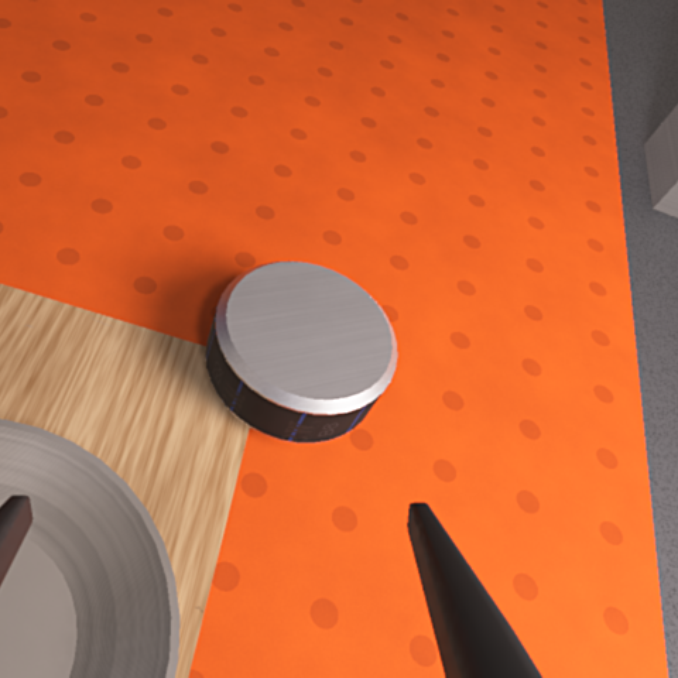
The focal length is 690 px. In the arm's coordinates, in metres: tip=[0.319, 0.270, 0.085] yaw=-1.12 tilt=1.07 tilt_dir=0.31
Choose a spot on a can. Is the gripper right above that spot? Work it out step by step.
Can: pixel (300, 352)
Spot straight below the gripper: (144, 670)
Error right in the picture ≈ 0.050 m
Error up in the picture ≈ 0.127 m
Picture right, in the arm's axes = (cos(yaw), sin(yaw)) = (cos(-1.12), sin(-1.12)) = (0.436, -0.900)
Picture up, in the arm's axes = (-sin(yaw), cos(yaw)) = (0.900, 0.436)
Move = error right × picture right + error up × picture up = 0.050 × (0.436, -0.900) + 0.127 × (0.900, 0.436) = (0.136, 0.010) m
New position = tip + move = (0.319, 0.270) + (0.136, 0.010) = (0.455, 0.280) m
Distance to move = √(0.136² + 0.010²) = 0.136 m
Lined up (within 0.02 m)? 0.136 ≥ 0.02, so no
